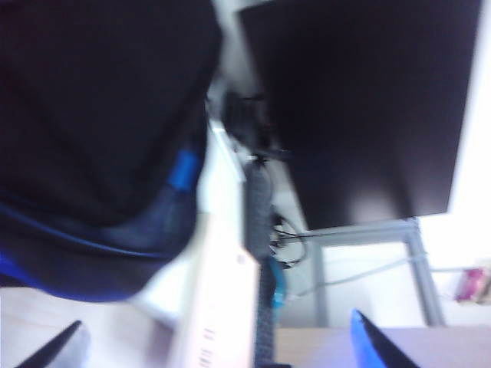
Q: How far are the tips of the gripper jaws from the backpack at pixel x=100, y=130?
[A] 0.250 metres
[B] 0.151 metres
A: B
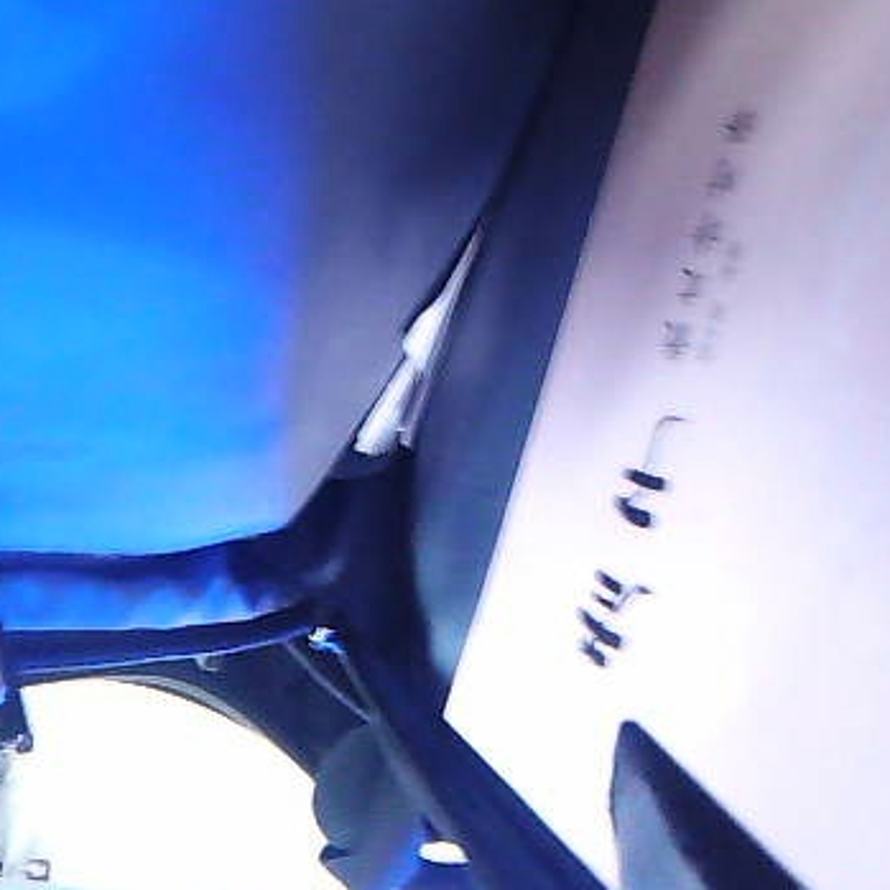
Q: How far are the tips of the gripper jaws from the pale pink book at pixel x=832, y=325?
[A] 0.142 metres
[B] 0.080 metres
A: A
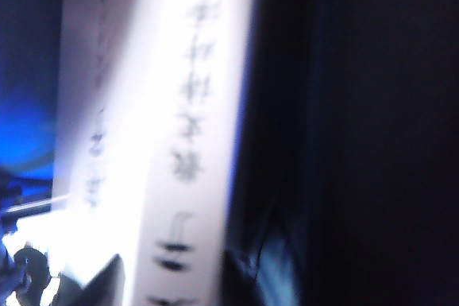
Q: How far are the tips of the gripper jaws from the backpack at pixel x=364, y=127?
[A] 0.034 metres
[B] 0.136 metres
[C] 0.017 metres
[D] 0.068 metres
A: D
